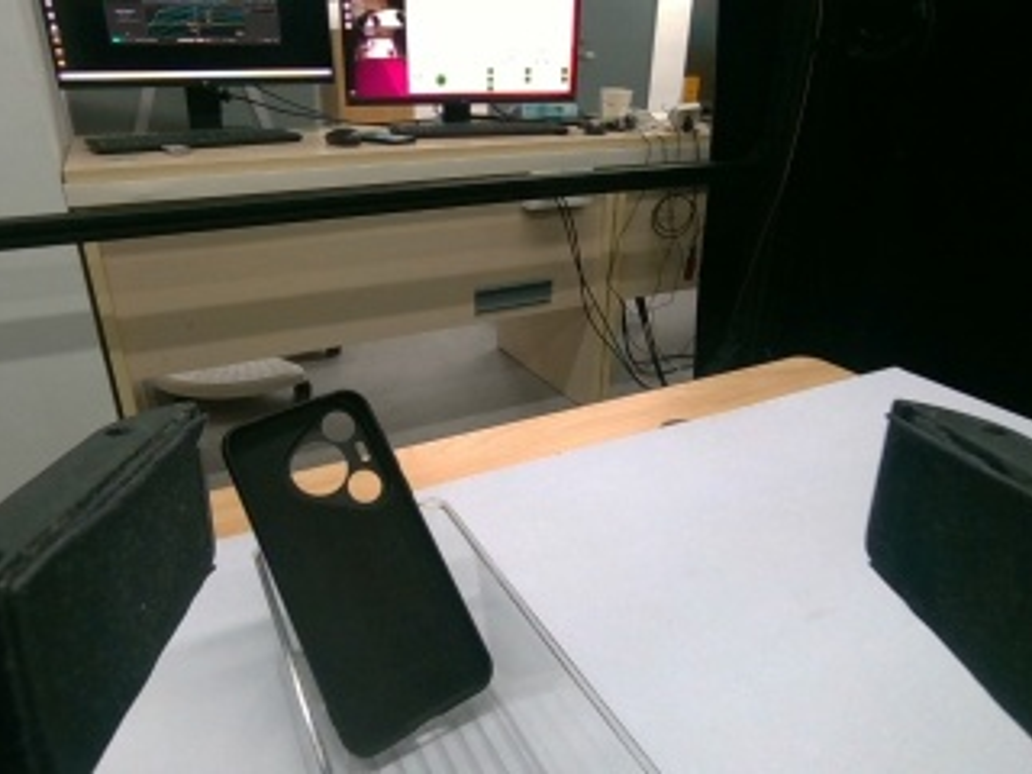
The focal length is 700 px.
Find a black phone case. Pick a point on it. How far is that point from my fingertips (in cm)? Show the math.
Where the fingertips would meet: pixel (523, 432), depth: about 11.4 cm
Black phone case: pixel (398, 656), depth: about 32.9 cm
Ahead = object depth - fingertip depth = 32.9 - 11.4 = 21.5 cm
Right of the fingertips: about -4.0 cm
Down from the fingertips: about 12.0 cm
Total distance = sqrt(ahead^2 + right^2 + down^2) = sqrt(21.5^2 + (-4.0)^2 + 12.0^2) = 24.9 cm
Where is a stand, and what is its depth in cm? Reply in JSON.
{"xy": [533, 727], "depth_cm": 32.6}
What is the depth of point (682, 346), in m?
2.19
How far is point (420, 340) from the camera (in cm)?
245.6
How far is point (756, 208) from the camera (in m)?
1.48
